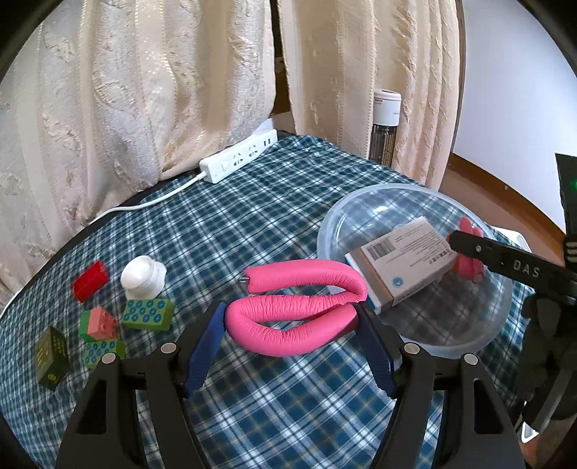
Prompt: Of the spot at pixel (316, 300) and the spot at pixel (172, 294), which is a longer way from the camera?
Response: The spot at pixel (172, 294)

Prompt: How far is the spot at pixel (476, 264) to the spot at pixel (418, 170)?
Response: 117.2 centimetres

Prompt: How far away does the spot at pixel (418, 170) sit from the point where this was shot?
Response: 106.7 centimetres

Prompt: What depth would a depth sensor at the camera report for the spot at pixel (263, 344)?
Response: 9.9 centimetres

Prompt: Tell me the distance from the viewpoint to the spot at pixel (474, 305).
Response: 16.9 centimetres

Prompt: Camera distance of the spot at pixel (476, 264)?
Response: 14.4 centimetres

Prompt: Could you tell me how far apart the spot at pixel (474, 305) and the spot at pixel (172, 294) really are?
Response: 32.8 centimetres

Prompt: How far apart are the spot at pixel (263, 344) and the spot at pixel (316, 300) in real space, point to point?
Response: 3.7 centimetres

